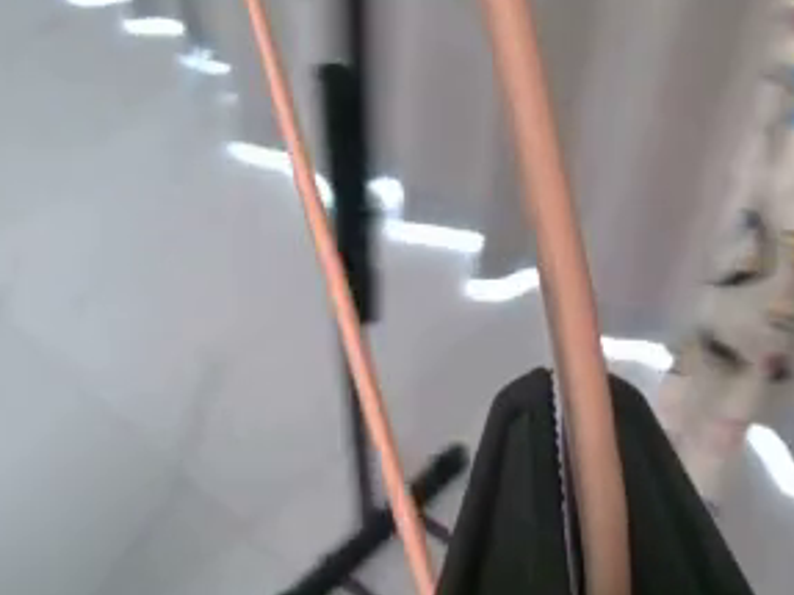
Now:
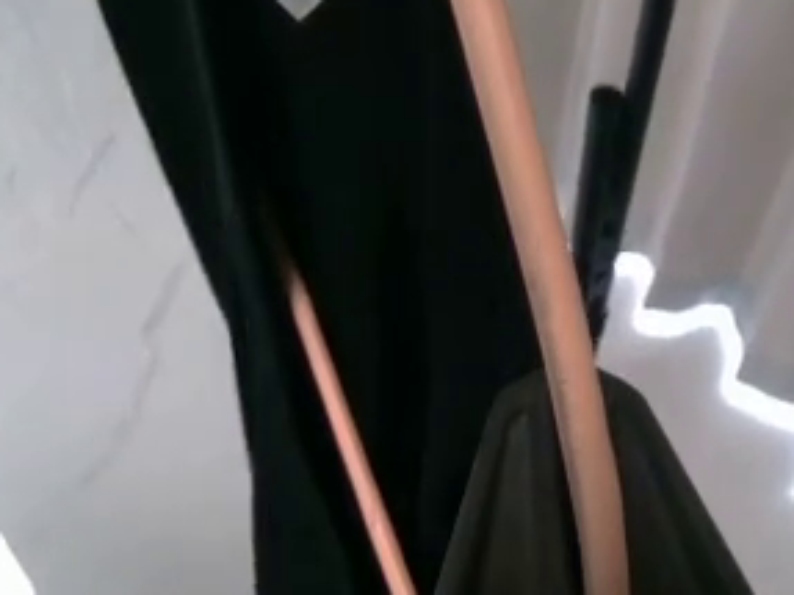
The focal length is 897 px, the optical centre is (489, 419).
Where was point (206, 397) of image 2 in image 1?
[28, 412]
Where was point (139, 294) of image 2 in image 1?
out of view
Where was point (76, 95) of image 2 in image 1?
out of view
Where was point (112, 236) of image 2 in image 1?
out of view
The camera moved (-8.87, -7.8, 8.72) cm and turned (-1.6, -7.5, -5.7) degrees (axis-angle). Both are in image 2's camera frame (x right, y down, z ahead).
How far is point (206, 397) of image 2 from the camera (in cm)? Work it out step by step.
Same point in image 1: (28, 412)
Lens distortion: small
Corrected for the turn = (28, 412) rotated by (1.6, 7.5, 5.7) degrees = (171, 350)
Shift in y = 350 - 397 = -47 px
Pixels from centre = 350 - 419 = -69 px
Depth = (focal length × move down - pixels from centre × move ahead) / shift = (897 × (-7.8) - (-69) × 8.72) / (-47) = (-6996.6 - (-601.68)) / (-47) = -6394.92 / (-47) = 136.1 cm
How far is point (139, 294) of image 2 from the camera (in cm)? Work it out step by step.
Same point in image 1: out of view, so can't triangulate
Depth by eye ≈ 145.7 cm
